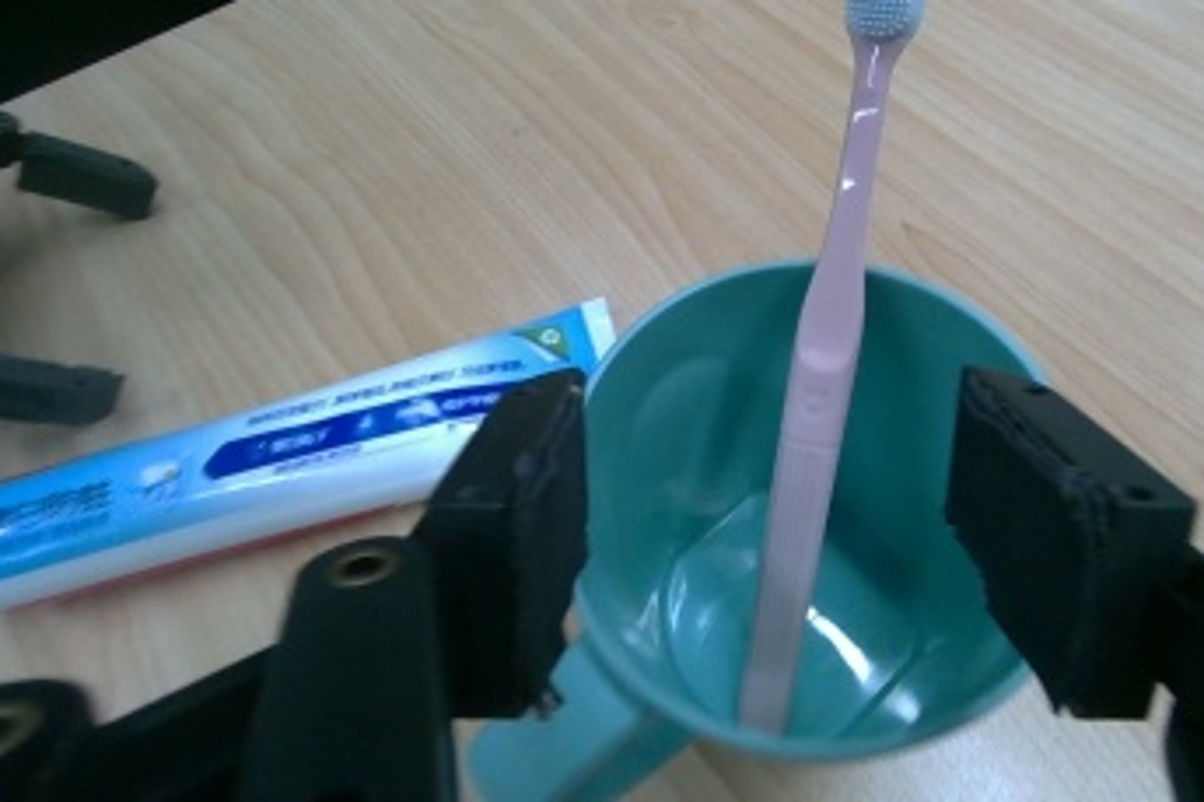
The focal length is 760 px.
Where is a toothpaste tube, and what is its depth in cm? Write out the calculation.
Position in the image: (344, 453)
Endpoints: (272, 409), (307, 526)
Apparent span = √((307 − 272)² + (526 − 409)²) = 122 px
Actual span ≈ 3.6 cm
Distance = focal length × actual span / apparent span = 760 × 3.6 / 122 = 22.4 cm
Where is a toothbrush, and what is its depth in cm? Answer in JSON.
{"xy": [761, 698], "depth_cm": 16.2}
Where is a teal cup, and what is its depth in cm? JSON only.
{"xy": [684, 450], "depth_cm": 17.4}
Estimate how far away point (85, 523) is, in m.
0.20
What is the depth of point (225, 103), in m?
0.34
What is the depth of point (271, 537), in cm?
21.9
